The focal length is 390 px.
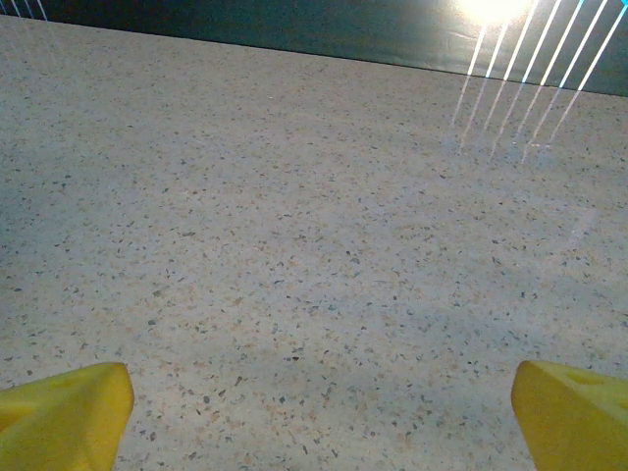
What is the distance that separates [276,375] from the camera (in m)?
0.177

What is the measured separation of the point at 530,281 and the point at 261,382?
0.161 meters

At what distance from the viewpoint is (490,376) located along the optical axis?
180 millimetres

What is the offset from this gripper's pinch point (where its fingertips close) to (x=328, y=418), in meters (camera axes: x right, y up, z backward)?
(0.004, -0.042, -0.072)

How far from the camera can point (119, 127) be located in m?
0.310

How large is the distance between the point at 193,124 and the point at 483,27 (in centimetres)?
29.2

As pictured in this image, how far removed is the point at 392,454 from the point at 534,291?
0.124 metres

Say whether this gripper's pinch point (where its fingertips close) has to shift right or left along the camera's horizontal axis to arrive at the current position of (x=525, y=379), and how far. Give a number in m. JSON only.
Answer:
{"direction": "right", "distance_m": 0.048}

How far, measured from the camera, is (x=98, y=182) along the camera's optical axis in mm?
263

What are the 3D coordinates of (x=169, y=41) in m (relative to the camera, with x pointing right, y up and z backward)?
(-0.165, 0.223, -0.430)

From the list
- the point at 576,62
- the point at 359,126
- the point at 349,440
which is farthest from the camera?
the point at 576,62

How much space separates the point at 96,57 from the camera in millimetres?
395

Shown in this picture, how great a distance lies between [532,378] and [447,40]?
388mm

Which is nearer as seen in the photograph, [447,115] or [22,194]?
[22,194]

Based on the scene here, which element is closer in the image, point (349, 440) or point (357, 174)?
point (349, 440)

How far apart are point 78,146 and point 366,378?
0.885 feet

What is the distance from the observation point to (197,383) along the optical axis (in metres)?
0.173

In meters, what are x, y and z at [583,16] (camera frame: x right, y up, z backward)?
(0.244, 0.203, -0.347)

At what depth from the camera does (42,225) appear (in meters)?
0.234

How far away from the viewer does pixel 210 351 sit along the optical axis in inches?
7.22

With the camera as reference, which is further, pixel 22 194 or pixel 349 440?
pixel 22 194

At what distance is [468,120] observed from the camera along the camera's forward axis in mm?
340

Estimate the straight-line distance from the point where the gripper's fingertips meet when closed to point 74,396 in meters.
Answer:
0.052

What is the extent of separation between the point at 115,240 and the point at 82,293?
3.8 cm

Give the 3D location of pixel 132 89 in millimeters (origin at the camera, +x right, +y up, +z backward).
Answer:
(-169, 139, -352)

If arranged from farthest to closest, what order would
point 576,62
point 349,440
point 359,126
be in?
point 576,62
point 359,126
point 349,440

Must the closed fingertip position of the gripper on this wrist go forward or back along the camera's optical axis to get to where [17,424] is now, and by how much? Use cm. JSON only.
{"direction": "back", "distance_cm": 2.9}
